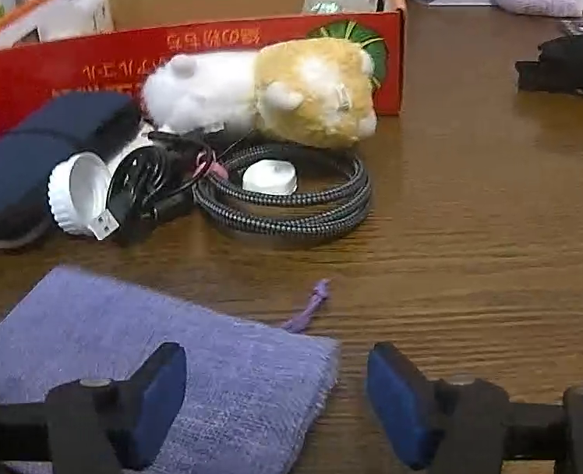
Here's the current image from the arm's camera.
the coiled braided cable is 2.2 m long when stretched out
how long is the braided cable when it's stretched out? 2.2 m
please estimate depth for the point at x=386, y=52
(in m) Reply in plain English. The estimated depth of the point at x=386, y=52 from the camera is 0.329 metres.
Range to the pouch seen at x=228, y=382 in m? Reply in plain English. The range from the camera to the pouch seen at x=228, y=382 is 0.196 metres.
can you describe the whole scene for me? a wooden table has a purple fabric pouch lying near the gripper, with some coiled cables and a couple of white plastic pieces behind it. a white and tan plush toy lies in front of a red box at the back, and a dark blue case is off to the left.
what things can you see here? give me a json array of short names ["purple fabric pouch", "coiled braided cable", "black usb cable", "white ridged cap", "small white round object", "white and tan plush toy", "dark blue case", "red box", "wooden table", "gripper fingers"]
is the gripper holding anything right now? no, it isn't holding anything
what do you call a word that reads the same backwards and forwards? a palindrome
